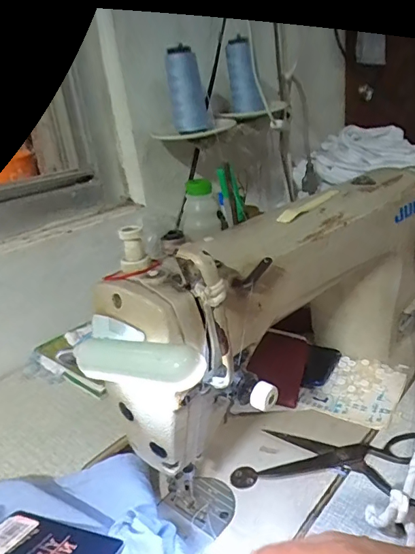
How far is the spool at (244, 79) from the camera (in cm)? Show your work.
Edges: (237, 35), (254, 112)
Physical size ≈ 12.5 cm
Apparent size = √((254 - 237)² + (112 - 35)²) = 79 px
Focal length ≈ 450 px
Distance from the camera = focal length · physical size / apparent size = 450 · 12.5 / 79 = 71.2 cm
